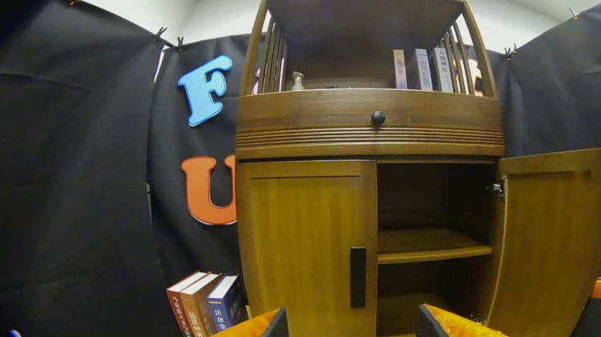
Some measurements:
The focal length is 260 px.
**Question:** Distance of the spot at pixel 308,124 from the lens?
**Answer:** ~48.0 centimeters

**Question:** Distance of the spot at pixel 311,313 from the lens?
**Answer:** ~45.7 centimeters

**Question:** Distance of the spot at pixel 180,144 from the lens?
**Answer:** ~101.0 centimeters

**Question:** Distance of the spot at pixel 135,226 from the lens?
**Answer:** ~85.6 centimeters

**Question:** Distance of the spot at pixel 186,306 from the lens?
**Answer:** ~49.1 centimeters

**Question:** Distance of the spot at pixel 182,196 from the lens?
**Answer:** ~98.5 centimeters

